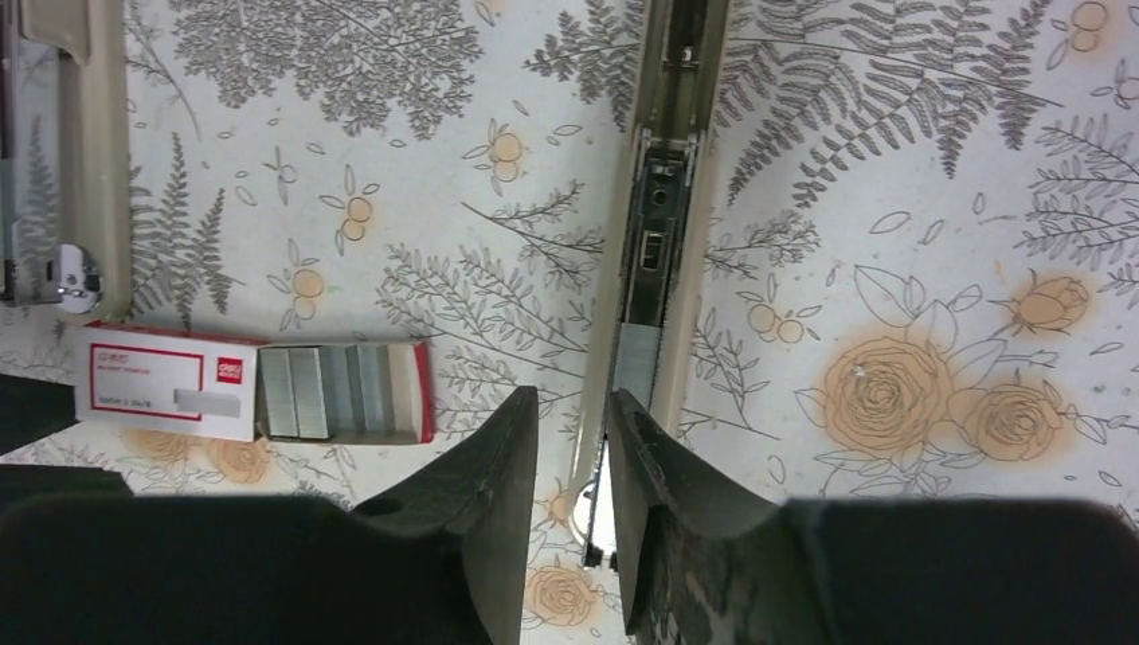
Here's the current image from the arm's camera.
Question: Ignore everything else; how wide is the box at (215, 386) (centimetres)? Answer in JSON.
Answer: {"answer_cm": 3.9}

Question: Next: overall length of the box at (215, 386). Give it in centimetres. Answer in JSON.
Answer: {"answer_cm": 13.9}

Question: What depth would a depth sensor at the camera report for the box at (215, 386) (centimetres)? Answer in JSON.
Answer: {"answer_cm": 22.3}

